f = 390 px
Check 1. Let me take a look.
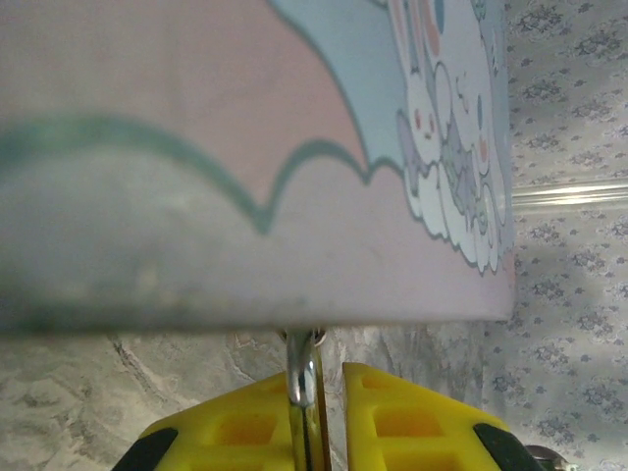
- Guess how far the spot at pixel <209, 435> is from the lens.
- 60 mm.
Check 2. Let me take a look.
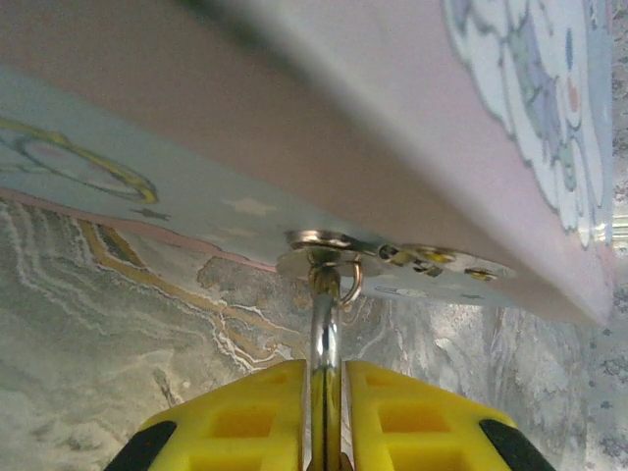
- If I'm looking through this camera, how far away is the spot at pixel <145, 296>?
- 84 mm.
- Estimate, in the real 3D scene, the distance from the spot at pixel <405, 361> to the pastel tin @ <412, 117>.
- 147 mm.
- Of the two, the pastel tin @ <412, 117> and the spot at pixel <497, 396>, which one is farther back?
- The spot at pixel <497, 396>.
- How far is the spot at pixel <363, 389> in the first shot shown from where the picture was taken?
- 74 mm.
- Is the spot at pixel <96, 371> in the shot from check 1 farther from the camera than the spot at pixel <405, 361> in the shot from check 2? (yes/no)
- No.
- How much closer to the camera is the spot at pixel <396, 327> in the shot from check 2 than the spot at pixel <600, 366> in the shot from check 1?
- 434 mm.
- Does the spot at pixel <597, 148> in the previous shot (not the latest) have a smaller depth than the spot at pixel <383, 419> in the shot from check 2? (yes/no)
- No.
